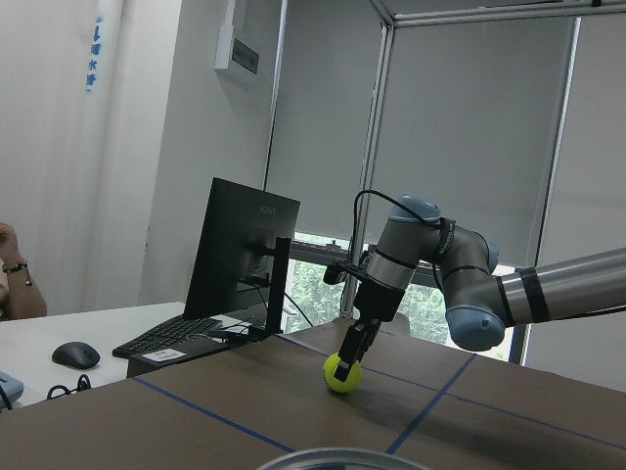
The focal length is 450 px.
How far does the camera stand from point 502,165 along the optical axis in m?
2.279

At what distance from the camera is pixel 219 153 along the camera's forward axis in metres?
2.474

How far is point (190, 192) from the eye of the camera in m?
2.326

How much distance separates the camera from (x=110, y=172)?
2.223m

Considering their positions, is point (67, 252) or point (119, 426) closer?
point (119, 426)

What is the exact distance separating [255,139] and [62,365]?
1.989 meters

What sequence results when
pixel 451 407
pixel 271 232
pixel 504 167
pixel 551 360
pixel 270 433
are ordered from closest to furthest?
pixel 270 433, pixel 451 407, pixel 271 232, pixel 551 360, pixel 504 167

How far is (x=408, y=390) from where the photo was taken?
2.803ft

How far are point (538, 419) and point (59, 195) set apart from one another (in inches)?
88.45

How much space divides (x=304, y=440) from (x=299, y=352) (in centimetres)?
37.5

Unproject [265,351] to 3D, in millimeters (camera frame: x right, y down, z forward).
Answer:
(-100, 239, 951)

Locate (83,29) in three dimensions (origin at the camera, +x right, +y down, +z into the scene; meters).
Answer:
(-1.113, -1.004, 2.193)

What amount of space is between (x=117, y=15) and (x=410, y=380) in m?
2.158

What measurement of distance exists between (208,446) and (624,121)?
2.285 meters

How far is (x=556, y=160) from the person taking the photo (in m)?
2.152

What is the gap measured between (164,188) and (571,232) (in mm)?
1928

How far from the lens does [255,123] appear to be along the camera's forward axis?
8.891 ft

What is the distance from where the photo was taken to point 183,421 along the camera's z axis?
23.63 inches

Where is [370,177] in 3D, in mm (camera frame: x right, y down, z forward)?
(170, -176, 1351)

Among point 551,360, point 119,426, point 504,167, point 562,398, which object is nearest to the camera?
point 119,426

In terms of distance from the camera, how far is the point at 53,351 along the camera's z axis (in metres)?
1.016

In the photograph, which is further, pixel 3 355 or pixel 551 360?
pixel 551 360
